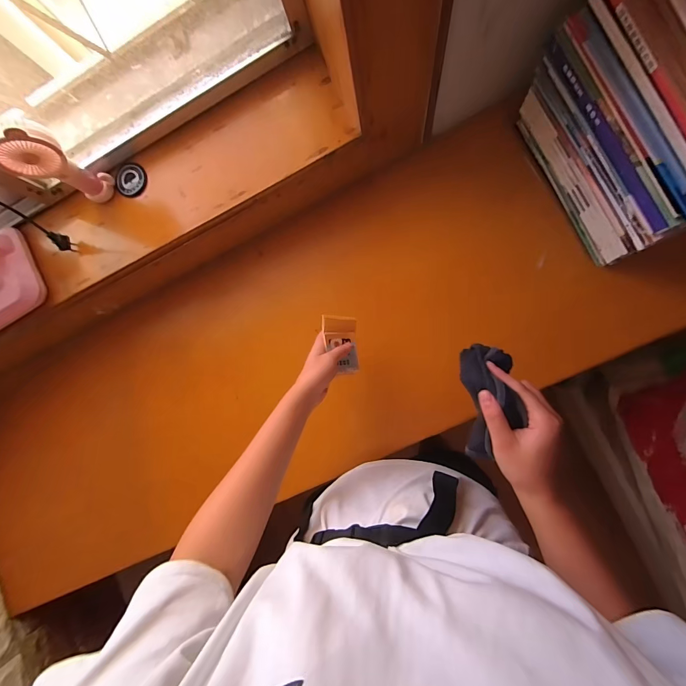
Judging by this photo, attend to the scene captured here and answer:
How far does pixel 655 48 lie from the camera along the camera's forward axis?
377 mm

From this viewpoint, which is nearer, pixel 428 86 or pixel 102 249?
pixel 428 86

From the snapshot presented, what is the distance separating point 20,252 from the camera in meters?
0.608

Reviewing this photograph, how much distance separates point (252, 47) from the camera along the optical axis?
0.537 meters

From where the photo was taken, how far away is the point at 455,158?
0.655 m

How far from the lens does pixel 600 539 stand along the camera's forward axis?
47.15 inches

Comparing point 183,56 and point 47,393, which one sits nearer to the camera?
point 183,56

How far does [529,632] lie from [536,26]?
27.44 inches

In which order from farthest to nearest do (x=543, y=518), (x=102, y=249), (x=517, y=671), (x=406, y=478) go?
(x=102, y=249) → (x=406, y=478) → (x=543, y=518) → (x=517, y=671)

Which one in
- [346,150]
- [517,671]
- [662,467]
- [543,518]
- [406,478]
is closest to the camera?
[517,671]

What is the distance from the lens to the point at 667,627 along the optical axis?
0.300 m

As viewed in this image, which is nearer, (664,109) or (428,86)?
(664,109)

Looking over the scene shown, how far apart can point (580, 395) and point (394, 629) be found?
99.4 cm

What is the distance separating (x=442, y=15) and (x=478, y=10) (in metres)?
0.082

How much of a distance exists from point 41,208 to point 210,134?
0.332 metres

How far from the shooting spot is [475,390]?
377 millimetres

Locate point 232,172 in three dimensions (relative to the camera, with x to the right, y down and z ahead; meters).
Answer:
(-0.186, -0.287, 0.583)

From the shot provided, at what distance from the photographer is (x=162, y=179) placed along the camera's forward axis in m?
0.599

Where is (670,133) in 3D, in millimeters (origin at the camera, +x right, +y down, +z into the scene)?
(370, -236, 391)

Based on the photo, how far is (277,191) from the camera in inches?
22.92

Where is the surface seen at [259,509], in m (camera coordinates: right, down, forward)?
(-0.099, 0.197, 0.411)

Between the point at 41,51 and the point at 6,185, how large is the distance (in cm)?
46.6

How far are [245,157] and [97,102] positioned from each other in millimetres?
364
